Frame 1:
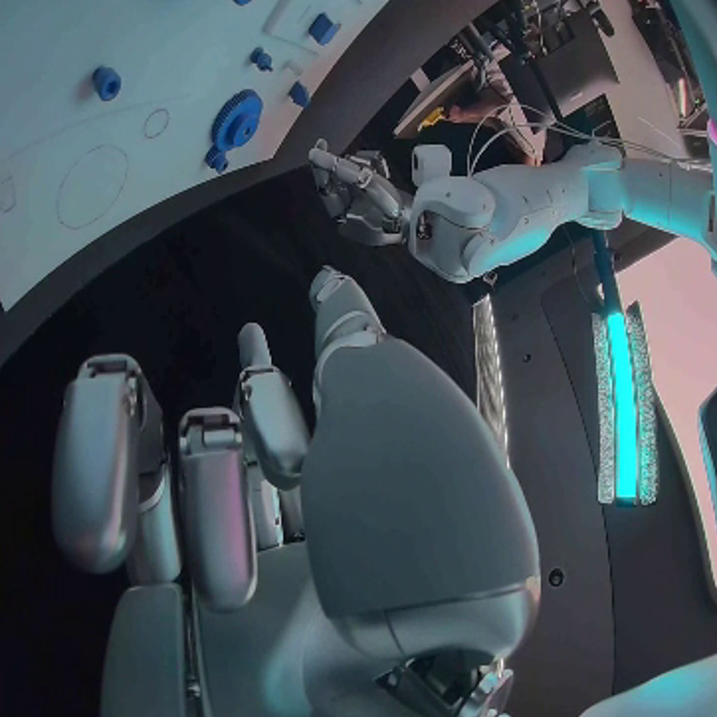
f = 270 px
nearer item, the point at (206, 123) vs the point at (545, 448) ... the point at (206, 123)
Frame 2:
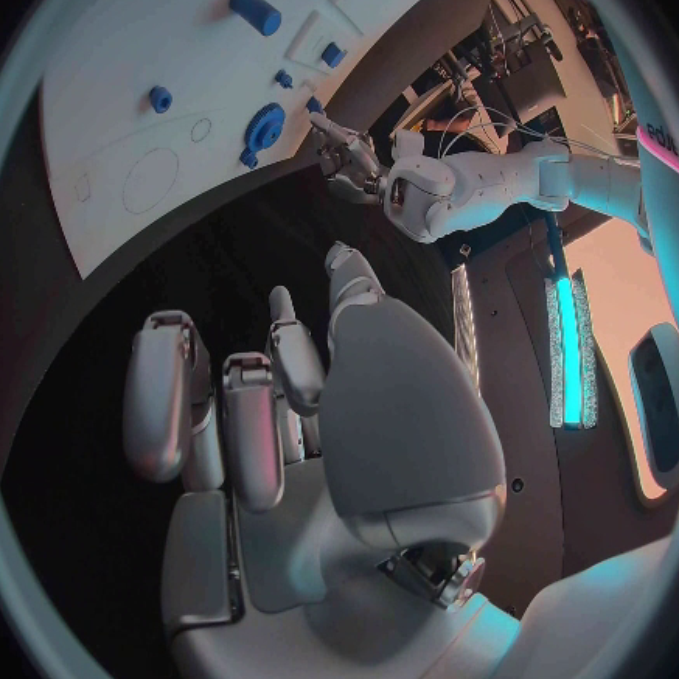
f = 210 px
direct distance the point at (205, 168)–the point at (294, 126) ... 17 centimeters
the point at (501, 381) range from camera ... 134 centimeters
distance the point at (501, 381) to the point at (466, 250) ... 166 centimeters
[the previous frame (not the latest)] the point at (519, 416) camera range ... 164 centimeters
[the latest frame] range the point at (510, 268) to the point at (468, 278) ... 56 centimeters
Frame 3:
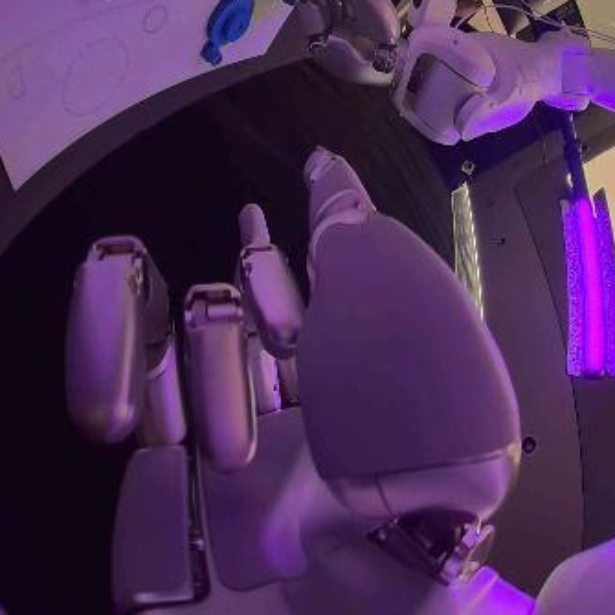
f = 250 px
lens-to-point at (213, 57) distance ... 22 centimeters
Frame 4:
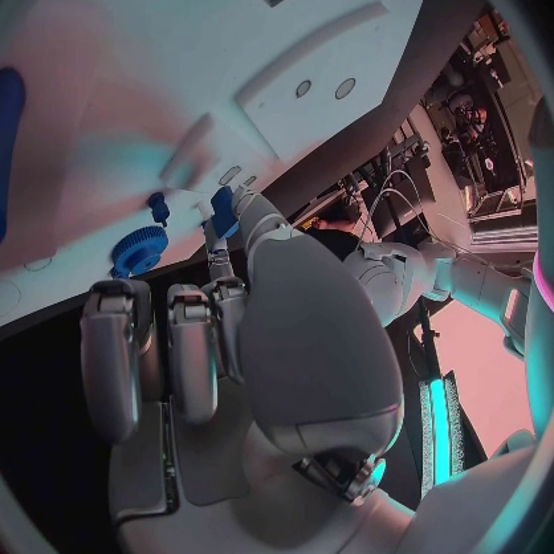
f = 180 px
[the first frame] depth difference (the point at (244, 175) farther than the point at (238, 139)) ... 14 centimeters
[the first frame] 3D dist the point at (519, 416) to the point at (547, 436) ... 25 centimeters
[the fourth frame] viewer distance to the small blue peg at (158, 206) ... 11 centimeters
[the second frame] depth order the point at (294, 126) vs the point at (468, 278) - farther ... the point at (468, 278)
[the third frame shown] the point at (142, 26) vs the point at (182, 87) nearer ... the point at (142, 26)
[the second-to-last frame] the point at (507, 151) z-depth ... 191 centimeters
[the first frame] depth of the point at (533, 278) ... 237 centimeters
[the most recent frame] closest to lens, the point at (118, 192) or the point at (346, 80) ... the point at (118, 192)
